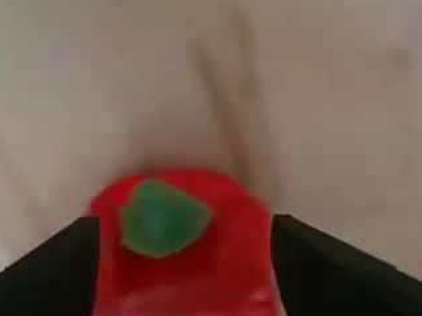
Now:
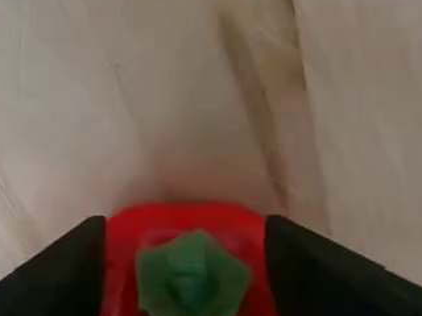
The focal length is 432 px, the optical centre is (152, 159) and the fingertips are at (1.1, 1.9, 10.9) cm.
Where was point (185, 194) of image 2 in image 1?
[164, 165]
